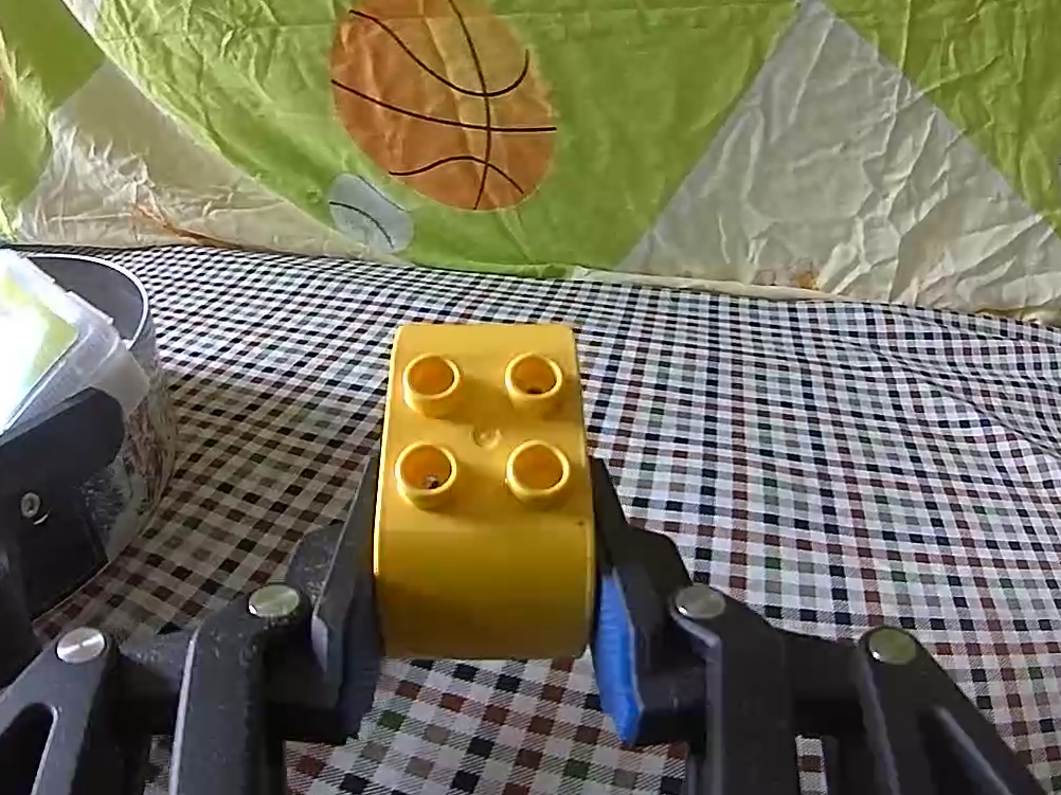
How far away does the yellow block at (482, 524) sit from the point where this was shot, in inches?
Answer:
About 3.5 in.
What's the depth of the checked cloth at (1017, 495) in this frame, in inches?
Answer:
I'd say 9.0 in.
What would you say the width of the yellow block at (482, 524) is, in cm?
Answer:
Around 3.1 cm across.
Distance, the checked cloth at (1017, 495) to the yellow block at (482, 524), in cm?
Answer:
That's roughly 30.3 cm.
